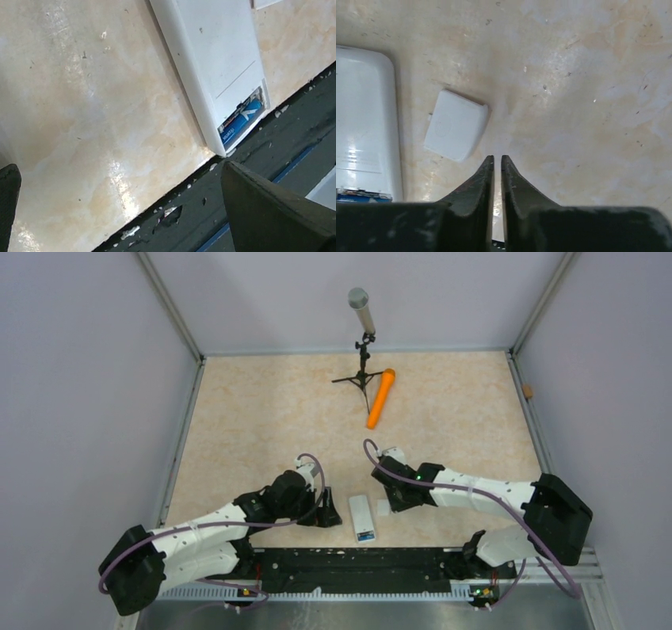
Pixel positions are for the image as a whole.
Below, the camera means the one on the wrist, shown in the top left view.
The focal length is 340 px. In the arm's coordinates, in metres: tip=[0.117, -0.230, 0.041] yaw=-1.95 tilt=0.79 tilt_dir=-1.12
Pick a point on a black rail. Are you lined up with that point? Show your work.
Black rail: at (199, 211)
Going straight down, the gripper lands at: (88, 148)
Error right in the picture ≈ 0.090 m
Error up in the picture ≈ -0.069 m
Picture right, in the arm's axes = (cos(yaw), sin(yaw)) = (cos(-1.95), sin(-1.95)) = (-0.370, -0.929)
Picture up, in the arm's axes = (-sin(yaw), cos(yaw)) = (0.929, -0.370)
Move = error right × picture right + error up × picture up = 0.090 × (-0.370, -0.929) + (-0.069) × (0.929, -0.370) = (-0.097, -0.058) m
New position = tip + move = (0.117, -0.230) + (-0.097, -0.058) = (0.020, -0.288) m
Length of the move = √((-0.097)² + (-0.058)²) = 0.113 m
Lined up (within 0.02 m)? 0.113 ≥ 0.02, so no
